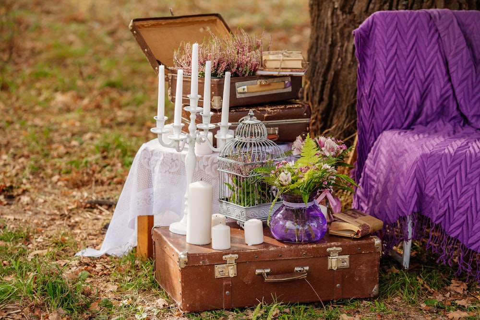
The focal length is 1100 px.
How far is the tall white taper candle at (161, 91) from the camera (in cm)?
553.1
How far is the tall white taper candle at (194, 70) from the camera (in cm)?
539.5
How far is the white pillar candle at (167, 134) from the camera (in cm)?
642.6
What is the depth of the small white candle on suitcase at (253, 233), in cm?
556.6
